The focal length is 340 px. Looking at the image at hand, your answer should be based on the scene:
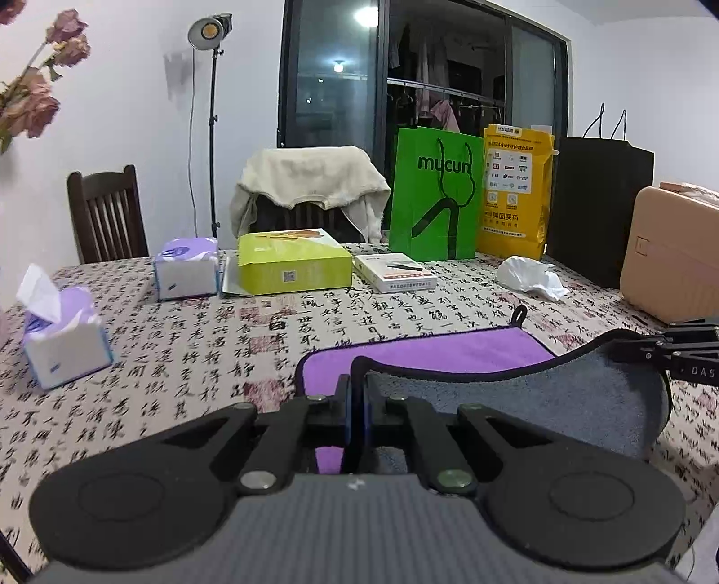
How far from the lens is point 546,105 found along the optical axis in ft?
7.251

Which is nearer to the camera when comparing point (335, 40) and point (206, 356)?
point (206, 356)

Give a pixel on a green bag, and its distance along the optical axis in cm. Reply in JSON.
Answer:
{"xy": [433, 198], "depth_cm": 64.7}

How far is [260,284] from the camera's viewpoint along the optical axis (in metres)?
0.487

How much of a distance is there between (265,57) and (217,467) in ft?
7.086

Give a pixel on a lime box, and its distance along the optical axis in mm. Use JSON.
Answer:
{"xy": [295, 265], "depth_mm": 493}

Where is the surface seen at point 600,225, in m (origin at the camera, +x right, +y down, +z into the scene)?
(0.548, -0.166, 0.602)

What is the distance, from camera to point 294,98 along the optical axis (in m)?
1.817

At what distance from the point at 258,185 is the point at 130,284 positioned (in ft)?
2.922

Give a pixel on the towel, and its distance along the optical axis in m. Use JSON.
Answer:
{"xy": [431, 351], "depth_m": 0.361}

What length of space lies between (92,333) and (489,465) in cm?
37.1

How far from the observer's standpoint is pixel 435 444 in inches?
2.83

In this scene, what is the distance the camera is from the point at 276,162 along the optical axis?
4.362ft

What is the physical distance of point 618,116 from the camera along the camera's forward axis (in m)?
2.200

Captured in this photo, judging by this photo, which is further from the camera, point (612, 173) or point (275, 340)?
point (612, 173)

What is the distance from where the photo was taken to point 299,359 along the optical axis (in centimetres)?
34.4

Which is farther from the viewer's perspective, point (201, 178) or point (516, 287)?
point (201, 178)

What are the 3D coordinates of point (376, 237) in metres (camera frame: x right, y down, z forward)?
(0.088, -0.288, 1.548)

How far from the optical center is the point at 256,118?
1.677 meters

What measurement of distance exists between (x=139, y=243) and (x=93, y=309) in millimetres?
927
